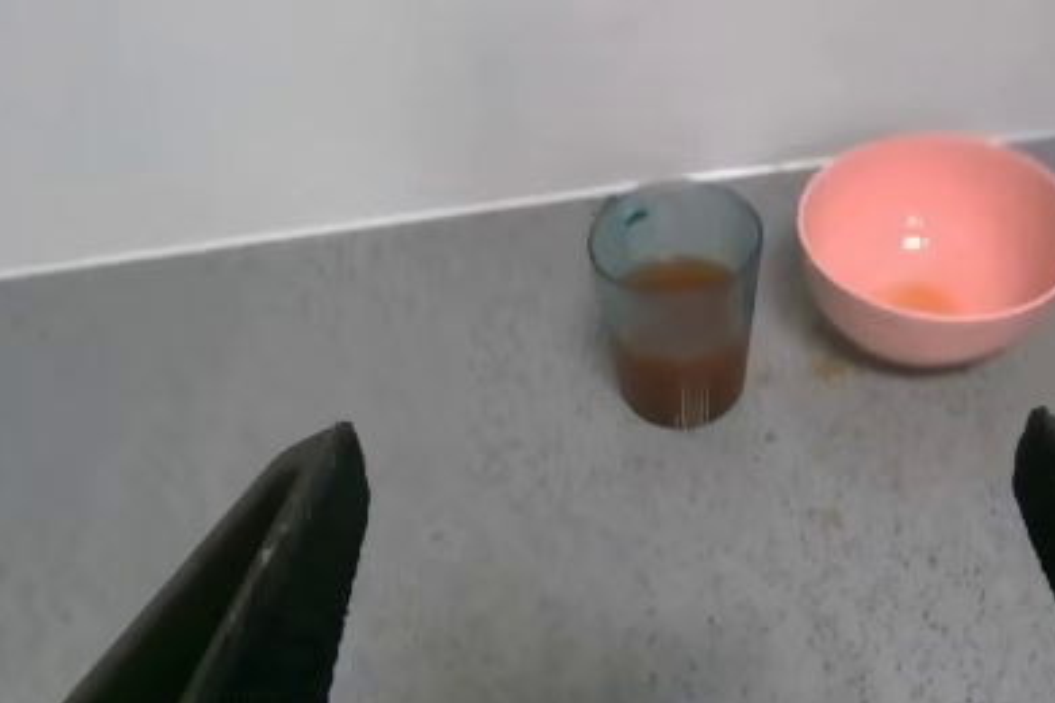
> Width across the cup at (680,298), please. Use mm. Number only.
76
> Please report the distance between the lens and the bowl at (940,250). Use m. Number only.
0.522
